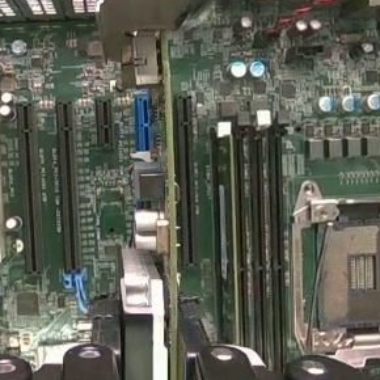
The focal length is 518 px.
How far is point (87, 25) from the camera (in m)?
0.27
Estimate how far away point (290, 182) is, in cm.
27.6
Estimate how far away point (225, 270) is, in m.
0.27
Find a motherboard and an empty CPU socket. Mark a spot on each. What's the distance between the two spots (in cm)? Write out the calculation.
Motherboard: pixel (78, 167), depth ~ 27.3 cm
Empty CPU socket: pixel (363, 271), depth ~ 27.9 cm
Gap across the image ~ 16.5 cm
Depth gap = 27.9 - 27.3 = 0.6 cm
Total distance = sqrt(gap across the image**2 + depth gap**2) = sqrt(16.5**2 + 0.6**2) = 16.5 cm
